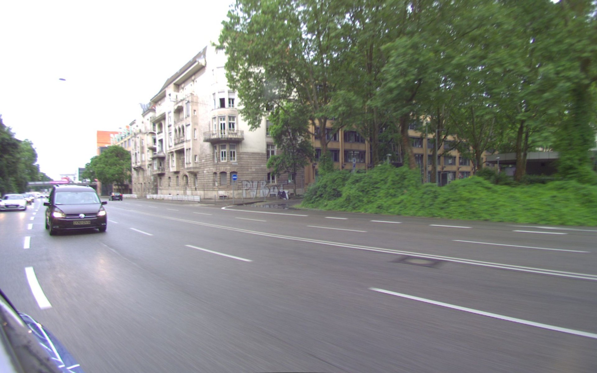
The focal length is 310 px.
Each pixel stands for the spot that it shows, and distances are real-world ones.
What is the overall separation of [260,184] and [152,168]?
96.7ft

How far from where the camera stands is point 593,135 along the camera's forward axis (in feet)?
52.6

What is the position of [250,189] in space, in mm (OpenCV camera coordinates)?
(-5821, 468, 41463)

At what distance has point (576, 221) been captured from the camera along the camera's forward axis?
1330 cm

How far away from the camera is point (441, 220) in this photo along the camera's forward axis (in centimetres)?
1583

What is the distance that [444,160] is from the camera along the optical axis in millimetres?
66574

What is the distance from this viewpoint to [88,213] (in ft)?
40.3

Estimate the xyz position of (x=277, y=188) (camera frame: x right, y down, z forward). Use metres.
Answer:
(-2.32, 0.36, 43.79)

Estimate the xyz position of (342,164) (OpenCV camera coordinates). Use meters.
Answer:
(7.90, -3.22, 50.12)

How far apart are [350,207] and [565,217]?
11.9 m

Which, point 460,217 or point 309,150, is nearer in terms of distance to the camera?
point 460,217

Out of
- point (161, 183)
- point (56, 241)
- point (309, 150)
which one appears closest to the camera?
point (56, 241)

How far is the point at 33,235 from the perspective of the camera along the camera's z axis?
37.3 feet

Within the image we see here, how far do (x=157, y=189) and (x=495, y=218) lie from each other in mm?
62795

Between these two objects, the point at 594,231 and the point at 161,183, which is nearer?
the point at 594,231

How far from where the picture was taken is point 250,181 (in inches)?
1634

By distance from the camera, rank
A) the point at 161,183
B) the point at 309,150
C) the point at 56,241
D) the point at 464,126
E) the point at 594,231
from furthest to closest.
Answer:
the point at 161,183, the point at 464,126, the point at 309,150, the point at 594,231, the point at 56,241

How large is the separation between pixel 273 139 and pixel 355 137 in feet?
66.4

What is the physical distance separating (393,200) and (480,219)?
515cm

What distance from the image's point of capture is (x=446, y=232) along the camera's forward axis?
1135 cm

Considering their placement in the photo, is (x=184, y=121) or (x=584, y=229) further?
(x=184, y=121)

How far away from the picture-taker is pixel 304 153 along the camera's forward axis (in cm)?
4057

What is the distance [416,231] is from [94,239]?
1122 cm
